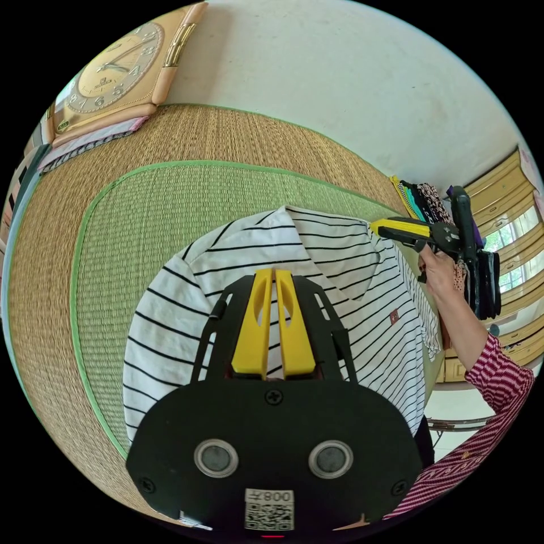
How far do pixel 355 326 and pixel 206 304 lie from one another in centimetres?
20.9

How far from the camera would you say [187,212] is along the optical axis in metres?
0.163

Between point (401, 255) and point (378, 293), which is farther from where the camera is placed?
point (401, 255)

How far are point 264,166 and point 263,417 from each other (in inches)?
11.86

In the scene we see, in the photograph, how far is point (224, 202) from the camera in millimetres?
186

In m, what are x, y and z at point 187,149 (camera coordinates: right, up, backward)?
(-0.138, 0.203, -0.182)

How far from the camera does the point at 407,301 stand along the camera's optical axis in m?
0.310

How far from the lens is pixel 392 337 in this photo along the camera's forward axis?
0.258 metres

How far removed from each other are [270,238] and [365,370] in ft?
0.809

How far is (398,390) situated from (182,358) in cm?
40.4

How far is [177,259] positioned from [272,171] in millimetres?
210

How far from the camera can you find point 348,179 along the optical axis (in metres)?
0.353

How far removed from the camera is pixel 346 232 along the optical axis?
10.50 inches

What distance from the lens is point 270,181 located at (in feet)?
0.749

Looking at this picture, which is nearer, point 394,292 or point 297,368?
point 297,368

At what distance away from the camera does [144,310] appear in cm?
11.5

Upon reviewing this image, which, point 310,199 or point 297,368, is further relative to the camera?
point 310,199

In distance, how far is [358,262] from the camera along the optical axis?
0.857ft

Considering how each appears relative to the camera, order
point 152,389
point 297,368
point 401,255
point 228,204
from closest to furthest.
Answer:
1. point 297,368
2. point 152,389
3. point 228,204
4. point 401,255

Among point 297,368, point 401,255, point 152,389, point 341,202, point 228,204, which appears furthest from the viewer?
point 401,255

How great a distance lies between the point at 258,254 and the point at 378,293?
0.240m

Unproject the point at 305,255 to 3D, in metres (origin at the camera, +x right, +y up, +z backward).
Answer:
(0.040, 0.029, -0.207)

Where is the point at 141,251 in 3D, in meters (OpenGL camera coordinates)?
(-0.139, 0.027, -0.131)
